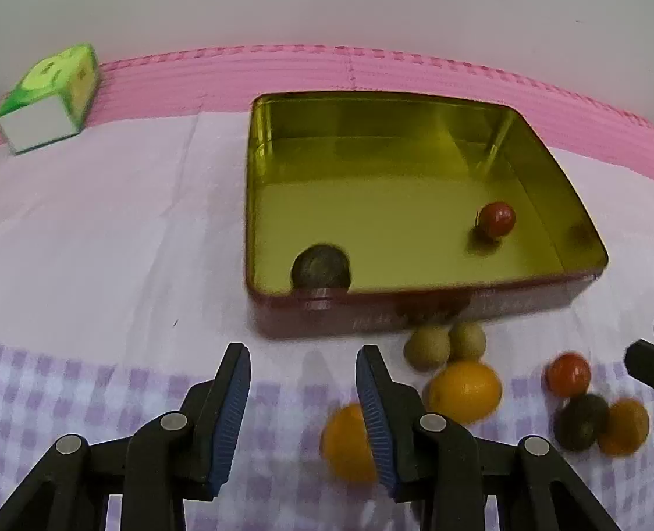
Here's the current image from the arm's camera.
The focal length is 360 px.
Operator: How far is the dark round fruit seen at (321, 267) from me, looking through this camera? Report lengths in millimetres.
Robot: 194mm.
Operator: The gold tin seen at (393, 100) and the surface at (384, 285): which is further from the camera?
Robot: The gold tin seen at (393, 100).
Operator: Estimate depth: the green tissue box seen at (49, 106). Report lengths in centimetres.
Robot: 26.0cm.
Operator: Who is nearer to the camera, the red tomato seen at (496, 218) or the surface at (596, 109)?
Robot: The red tomato seen at (496, 218).
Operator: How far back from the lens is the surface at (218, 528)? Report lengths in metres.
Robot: 0.136m.
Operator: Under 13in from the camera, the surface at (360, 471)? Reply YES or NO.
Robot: YES.
